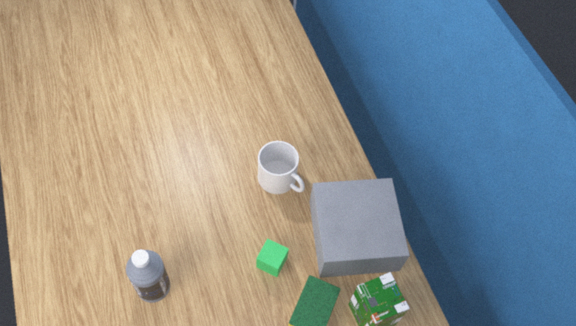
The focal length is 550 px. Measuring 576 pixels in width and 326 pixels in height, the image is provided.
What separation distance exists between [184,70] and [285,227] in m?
0.515

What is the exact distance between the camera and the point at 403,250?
3.658ft

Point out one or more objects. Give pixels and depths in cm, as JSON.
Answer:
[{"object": "bottle", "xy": [148, 276], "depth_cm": 102.4}, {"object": "box", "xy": [378, 304], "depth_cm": 102.2}, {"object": "mug", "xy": [279, 163], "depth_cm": 130.7}, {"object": "sponge", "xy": [314, 307], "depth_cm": 110.7}]

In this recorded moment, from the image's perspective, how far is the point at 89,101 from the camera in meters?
1.375

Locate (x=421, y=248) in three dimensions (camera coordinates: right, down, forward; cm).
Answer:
(38.3, 24.4, 157.9)

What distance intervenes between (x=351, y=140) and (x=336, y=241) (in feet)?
1.080

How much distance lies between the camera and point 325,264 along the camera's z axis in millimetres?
1103

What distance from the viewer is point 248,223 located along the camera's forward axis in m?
1.227

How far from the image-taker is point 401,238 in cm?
112.8

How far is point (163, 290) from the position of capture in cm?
109.8

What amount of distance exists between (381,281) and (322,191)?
0.233 m

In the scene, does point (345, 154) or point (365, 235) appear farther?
point (345, 154)

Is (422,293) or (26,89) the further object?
(26,89)

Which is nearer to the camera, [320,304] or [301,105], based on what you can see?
[320,304]

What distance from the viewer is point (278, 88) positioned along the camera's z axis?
56.30 inches

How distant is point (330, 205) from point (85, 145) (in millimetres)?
604

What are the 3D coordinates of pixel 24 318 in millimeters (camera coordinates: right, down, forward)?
(-522, 309, 1094)

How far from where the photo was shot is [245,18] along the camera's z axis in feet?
5.099
